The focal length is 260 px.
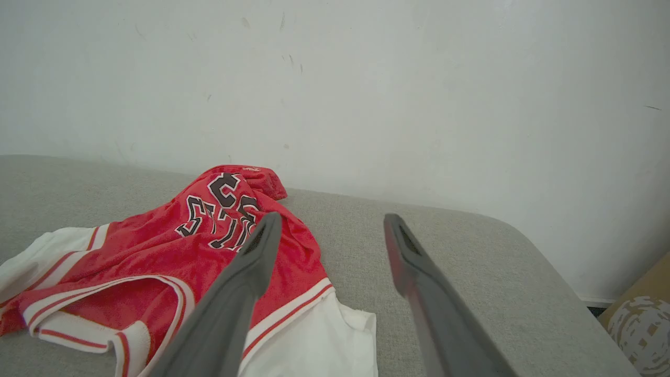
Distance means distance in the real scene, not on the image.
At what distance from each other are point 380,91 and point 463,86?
0.491 ft

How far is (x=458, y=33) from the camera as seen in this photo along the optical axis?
0.43 metres

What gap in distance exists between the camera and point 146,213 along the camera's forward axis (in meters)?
0.33

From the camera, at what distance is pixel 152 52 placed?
47.6cm

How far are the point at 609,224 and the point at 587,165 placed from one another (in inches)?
7.61

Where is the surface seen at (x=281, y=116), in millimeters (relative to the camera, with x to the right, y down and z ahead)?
(-103, -144, 523)

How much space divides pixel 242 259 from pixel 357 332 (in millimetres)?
199

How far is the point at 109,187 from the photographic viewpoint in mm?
404

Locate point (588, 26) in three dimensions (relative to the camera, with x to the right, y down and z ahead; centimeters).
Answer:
(42.2, -26.6, 39.8)

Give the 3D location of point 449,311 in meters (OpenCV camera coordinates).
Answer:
(0.028, 0.030, 0.061)

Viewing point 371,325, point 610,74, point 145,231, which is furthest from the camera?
point 610,74

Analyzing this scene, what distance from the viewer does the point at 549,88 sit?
453mm

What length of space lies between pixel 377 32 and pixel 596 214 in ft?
2.11

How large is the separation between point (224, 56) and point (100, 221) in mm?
338

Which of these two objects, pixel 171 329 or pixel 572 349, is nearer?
pixel 171 329

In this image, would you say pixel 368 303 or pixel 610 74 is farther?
pixel 610 74

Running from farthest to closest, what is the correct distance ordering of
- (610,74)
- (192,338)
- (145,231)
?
(610,74), (145,231), (192,338)

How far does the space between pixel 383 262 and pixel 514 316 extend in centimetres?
15.6

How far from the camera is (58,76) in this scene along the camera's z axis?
50.9 cm

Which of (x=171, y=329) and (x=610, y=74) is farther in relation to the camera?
(x=610, y=74)

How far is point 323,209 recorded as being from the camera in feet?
1.41

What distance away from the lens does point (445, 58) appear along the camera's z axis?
17.61 inches

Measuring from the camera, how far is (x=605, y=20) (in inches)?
15.35
